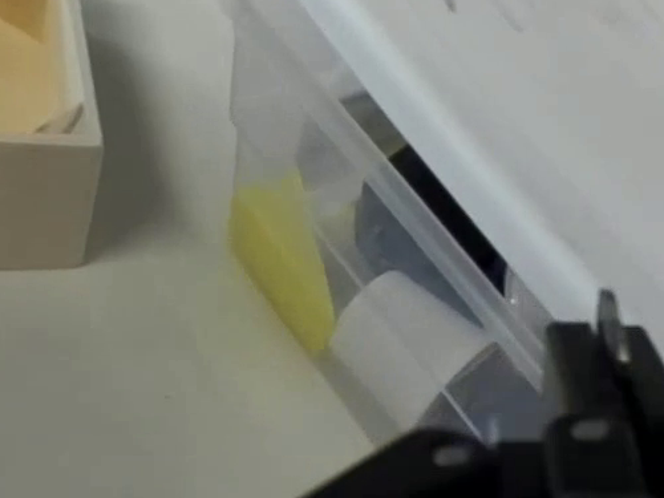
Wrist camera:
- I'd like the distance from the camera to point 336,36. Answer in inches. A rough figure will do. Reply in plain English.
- From the viewpoint of this photo, point 336,36 is 11 inches away.
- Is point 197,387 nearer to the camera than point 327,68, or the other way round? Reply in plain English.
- Measured from the camera, the closer of point 327,68 and point 197,387 is point 327,68.
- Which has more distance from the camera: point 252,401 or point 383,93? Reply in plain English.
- Between point 252,401 and point 383,93, the one that lies farther from the camera is point 252,401.
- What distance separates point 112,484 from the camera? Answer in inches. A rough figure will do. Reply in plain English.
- The estimated depth of point 112,484 from the camera is 12 inches.
